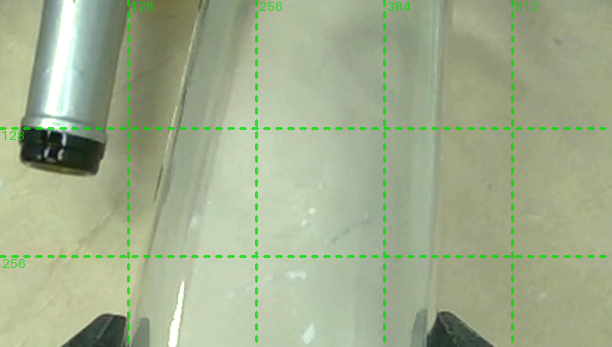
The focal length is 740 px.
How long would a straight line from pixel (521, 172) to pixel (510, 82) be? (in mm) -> around 33mm
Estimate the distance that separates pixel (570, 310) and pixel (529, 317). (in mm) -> around 14mm
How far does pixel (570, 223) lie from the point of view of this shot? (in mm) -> around 257mm
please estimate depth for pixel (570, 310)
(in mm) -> around 251mm
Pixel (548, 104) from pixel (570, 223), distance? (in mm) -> around 43mm
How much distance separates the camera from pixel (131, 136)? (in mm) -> around 296mm
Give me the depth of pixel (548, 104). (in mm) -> around 267mm
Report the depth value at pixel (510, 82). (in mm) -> around 272mm
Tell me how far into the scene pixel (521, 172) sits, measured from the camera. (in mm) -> around 264mm
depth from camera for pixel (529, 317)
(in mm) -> around 253mm
